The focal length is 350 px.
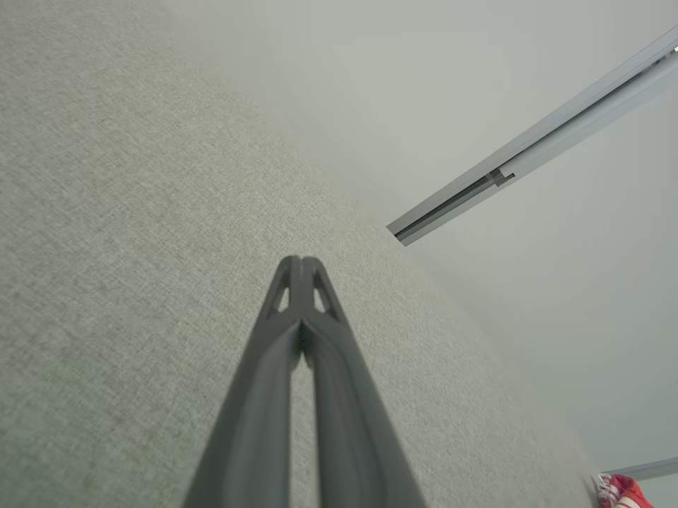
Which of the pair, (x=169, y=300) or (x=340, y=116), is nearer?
(x=169, y=300)

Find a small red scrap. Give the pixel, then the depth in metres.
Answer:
[625, 491], 0.436 metres

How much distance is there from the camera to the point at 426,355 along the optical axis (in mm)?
309

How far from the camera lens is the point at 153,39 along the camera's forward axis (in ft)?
0.91

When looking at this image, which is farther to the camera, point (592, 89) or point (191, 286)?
point (592, 89)

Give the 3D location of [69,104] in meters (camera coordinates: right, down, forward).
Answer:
(-0.147, -0.082, 0.173)

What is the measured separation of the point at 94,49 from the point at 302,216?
188mm

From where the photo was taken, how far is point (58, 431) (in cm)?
10.6

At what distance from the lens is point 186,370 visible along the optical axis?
0.15 m

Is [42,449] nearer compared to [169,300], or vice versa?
[42,449]

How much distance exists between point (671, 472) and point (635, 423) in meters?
0.25

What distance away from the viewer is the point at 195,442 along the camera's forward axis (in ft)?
0.45

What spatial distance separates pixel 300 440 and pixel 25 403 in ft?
0.37

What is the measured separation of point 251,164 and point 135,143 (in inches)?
3.76

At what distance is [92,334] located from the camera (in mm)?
127

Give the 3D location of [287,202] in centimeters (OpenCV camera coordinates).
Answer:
(-4.2, -4.3, 28.2)

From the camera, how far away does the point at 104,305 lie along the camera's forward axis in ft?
0.45

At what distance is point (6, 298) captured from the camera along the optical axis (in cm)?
11.2
